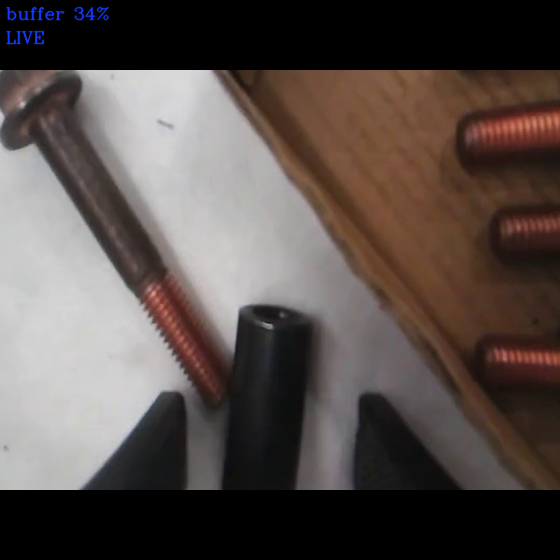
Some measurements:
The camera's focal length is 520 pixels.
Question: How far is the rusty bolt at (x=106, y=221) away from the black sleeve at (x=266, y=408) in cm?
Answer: Approximately 5.3 cm.

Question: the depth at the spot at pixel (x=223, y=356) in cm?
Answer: Approximately 12.6 cm.

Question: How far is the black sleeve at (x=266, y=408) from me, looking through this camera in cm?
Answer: Approximately 10.8 cm.

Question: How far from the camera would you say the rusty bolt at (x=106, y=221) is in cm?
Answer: Approximately 11.5 cm.

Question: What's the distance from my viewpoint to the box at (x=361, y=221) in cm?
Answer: Approximately 11.5 cm.

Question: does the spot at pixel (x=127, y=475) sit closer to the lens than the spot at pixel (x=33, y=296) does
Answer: Yes.

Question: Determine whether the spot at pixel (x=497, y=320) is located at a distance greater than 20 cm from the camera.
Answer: No.

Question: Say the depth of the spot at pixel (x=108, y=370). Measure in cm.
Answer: Approximately 12.9 cm.

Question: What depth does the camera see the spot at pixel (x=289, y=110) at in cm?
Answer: Approximately 11.6 cm.

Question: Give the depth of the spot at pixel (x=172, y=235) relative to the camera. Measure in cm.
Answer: Approximately 12.2 cm.

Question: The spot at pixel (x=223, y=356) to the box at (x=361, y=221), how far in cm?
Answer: Approximately 4.5 cm.

